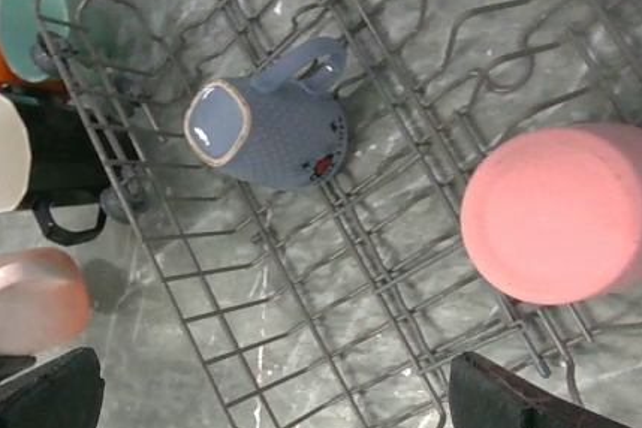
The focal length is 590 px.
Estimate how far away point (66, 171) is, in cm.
42.6
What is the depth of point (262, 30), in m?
0.41
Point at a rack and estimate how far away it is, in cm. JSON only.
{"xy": [326, 303], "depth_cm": 41.5}
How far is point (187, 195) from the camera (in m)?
0.47
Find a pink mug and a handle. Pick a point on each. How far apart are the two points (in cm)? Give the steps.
Pink mug: pixel (576, 211), depth ~ 19.5 cm
Handle: pixel (323, 47), depth ~ 32.6 cm
Gap across the image ~ 13.4 cm
Depth gap = 32.6 - 19.5 = 13.1 cm
Distance = sqrt(gap across the image**2 + depth gap**2) = sqrt(13.4**2 + 13.1**2) = 18.7 cm
